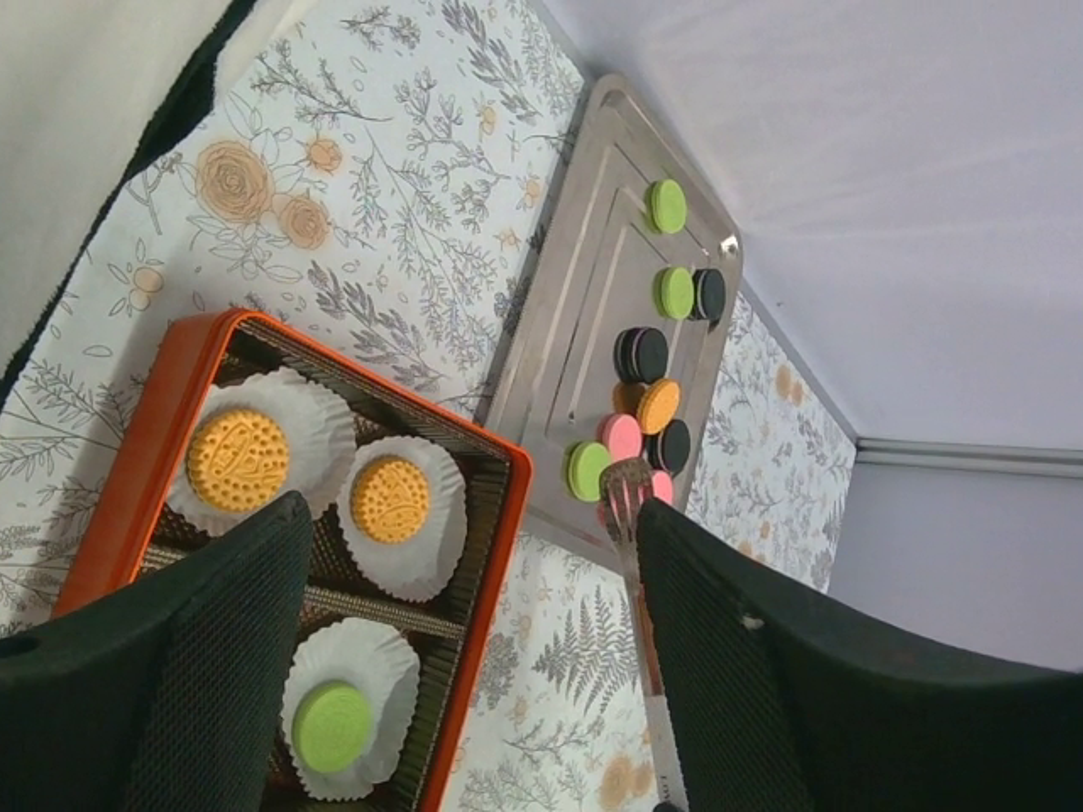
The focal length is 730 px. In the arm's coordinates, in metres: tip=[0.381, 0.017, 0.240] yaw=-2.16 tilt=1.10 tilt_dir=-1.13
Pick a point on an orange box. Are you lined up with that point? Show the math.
Orange box: pixel (136, 516)
Going straight down, the gripper lands at: (96, 456)
Gap right in the image ≈ -0.001 m
Gap up in the image ≈ -0.021 m
Image right, in the arm's axes = (cos(yaw), sin(yaw)) = (cos(-2.16), sin(-2.16)) = (-0.556, -0.831)
Image up, in the arm's axes = (-sin(yaw), cos(yaw)) = (0.831, -0.556)
Move = gap right · image right + gap up · image up = -0.001 · (-0.556, -0.831) + (-0.021) · (0.831, -0.556) = (-0.017, 0.013) m
New position = tip + move = (0.381, 0.017) + (-0.017, 0.013) = (0.364, 0.030) m
Distance to move = √((-0.017)² + 0.013²) = 0.021 m
Lined up (within 0.02 m)? 0.021 ≥ 0.02, so no
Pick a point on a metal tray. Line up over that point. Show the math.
Metal tray: pixel (604, 257)
Going straight down, the gripper lands at: (96, 456)
Gap right in the image ≈ 0.360 m
Gap up in the image ≈ 0.138 m
Image right, in the arm's axes = (cos(yaw), sin(yaw)) = (cos(-2.16), sin(-2.16)) = (-0.556, -0.831)
Image up, in the arm's axes = (-sin(yaw), cos(yaw)) = (0.831, -0.556)
Move = gap right · image right + gap up · image up = 0.360 · (-0.556, -0.831) + 0.138 · (0.831, -0.556) = (-0.085, -0.376) m
New position = tip + move = (0.381, 0.017) + (-0.085, -0.376) = (0.296, -0.359) m
Distance to move = √((-0.085)² + (-0.376)²) = 0.385 m
Lined up before moving (within 0.02 m)? 0.385 ≥ 0.02, so no
